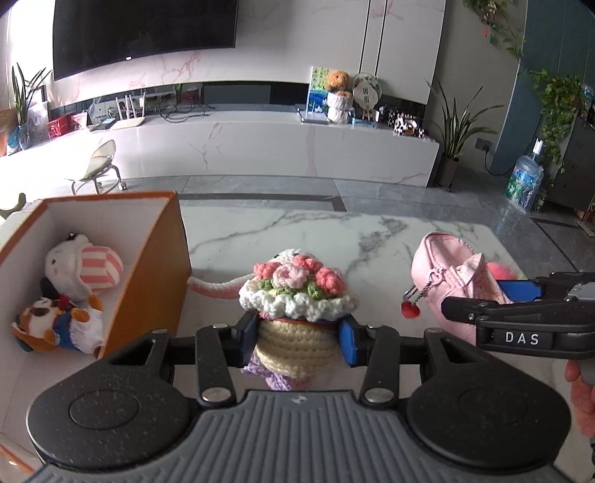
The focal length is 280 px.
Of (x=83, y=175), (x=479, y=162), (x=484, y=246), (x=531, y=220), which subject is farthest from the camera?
(x=479, y=162)

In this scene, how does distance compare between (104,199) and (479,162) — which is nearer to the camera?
(104,199)

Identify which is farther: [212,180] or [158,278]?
[212,180]

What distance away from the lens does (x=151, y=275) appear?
0.704ft

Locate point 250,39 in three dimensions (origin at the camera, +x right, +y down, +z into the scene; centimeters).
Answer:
(-26.4, -113.4, 117.7)

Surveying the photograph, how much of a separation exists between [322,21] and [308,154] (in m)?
0.797

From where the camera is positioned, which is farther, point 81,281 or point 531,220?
point 531,220

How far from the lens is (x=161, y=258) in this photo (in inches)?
9.42

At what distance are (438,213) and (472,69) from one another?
111.3 cm

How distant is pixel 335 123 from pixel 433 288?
137.8 centimetres

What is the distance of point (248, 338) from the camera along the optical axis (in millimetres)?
112

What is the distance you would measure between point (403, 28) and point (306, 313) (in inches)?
70.33

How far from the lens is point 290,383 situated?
0.464ft

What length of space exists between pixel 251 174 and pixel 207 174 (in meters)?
0.246

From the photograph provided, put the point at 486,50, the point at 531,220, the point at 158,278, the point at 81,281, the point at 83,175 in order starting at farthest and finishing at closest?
the point at 531,220 → the point at 486,50 → the point at 83,175 → the point at 81,281 → the point at 158,278

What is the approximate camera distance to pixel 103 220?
0.284 meters

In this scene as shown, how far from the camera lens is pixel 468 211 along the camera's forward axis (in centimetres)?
146.2

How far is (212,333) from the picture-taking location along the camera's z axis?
95 millimetres

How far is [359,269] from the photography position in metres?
0.384

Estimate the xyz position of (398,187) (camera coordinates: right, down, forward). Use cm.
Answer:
(59.3, -36.6, 155.8)

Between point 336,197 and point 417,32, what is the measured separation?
118.5cm

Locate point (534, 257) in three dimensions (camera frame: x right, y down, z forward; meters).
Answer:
(1.395, 0.053, 1.196)

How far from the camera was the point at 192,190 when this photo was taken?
51.19 inches
